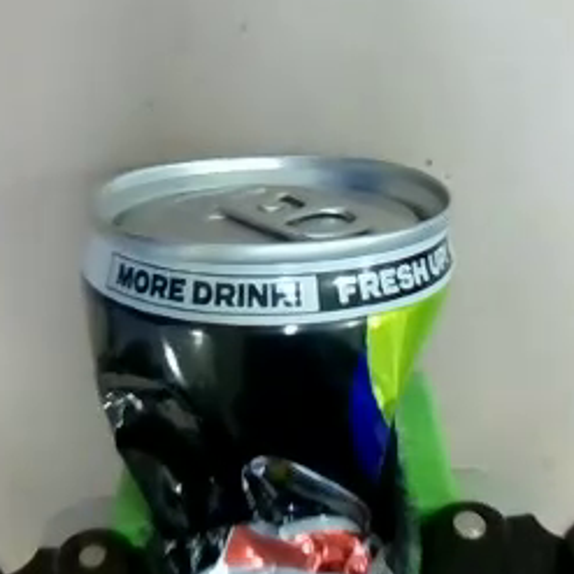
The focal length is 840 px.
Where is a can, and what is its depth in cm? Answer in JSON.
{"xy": [261, 291], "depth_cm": 10.3}
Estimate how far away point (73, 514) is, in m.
0.18
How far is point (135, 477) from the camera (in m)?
0.11
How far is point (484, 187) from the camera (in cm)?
16.3
